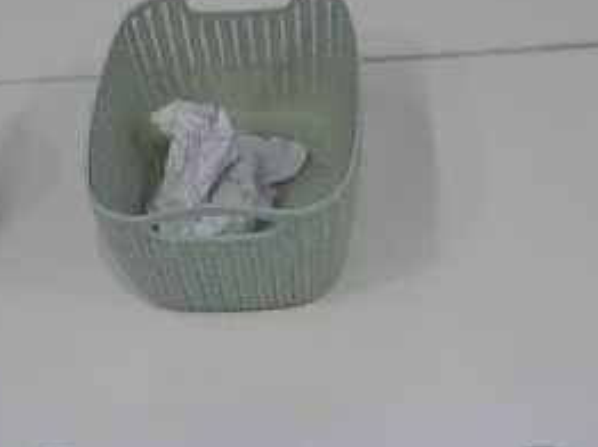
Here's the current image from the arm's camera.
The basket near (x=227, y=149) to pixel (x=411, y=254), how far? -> 13.1 centimeters
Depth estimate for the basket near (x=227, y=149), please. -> 69.2 centimeters
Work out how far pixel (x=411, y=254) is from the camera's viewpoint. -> 68.4 centimeters
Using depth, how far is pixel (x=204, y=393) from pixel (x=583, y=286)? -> 22.9 centimeters
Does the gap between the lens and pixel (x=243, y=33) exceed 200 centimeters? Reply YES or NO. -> NO
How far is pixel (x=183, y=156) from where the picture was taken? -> 69.4 centimeters
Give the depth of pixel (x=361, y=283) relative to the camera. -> 67.2 centimeters
